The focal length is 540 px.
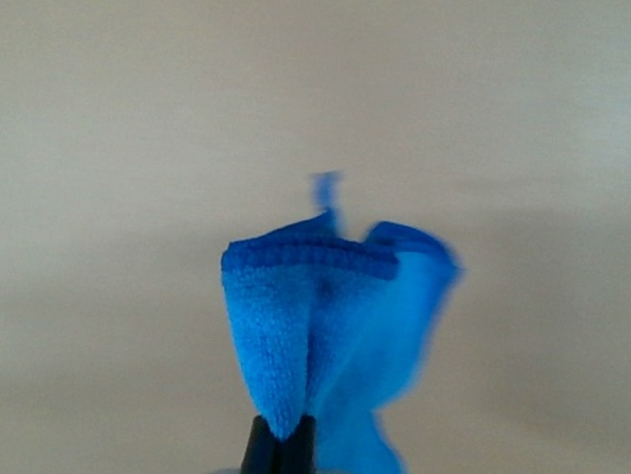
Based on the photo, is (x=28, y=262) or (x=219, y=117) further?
(x=28, y=262)

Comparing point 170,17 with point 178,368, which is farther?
point 178,368

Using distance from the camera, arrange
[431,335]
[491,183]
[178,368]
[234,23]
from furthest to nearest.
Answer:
[178,368]
[234,23]
[431,335]
[491,183]

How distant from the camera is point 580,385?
0.35 metres

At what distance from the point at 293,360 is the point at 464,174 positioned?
0.26m

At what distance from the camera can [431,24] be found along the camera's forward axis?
368 mm

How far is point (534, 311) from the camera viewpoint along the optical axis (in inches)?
14.18

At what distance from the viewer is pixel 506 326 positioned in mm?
368

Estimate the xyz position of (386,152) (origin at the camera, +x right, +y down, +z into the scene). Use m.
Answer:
(0.051, -0.060, 0.387)

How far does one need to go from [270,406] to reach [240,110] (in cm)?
32.3

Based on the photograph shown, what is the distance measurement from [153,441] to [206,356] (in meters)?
0.11

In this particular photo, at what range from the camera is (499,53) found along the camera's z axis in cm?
35.4

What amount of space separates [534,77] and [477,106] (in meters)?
0.04

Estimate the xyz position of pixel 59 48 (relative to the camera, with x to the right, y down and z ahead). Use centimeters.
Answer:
(-23.1, -17.0, 48.8)

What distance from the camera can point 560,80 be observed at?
342 millimetres

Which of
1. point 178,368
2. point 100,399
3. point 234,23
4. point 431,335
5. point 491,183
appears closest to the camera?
point 491,183

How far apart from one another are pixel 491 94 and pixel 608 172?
89 mm

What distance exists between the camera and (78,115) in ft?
1.59

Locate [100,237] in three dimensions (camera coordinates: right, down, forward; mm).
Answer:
(-194, 1, 489)

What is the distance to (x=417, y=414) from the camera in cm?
39.6

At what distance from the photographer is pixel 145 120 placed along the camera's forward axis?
46.0 centimetres

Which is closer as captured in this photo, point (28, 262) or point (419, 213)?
point (419, 213)

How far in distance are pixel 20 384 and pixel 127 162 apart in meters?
0.27
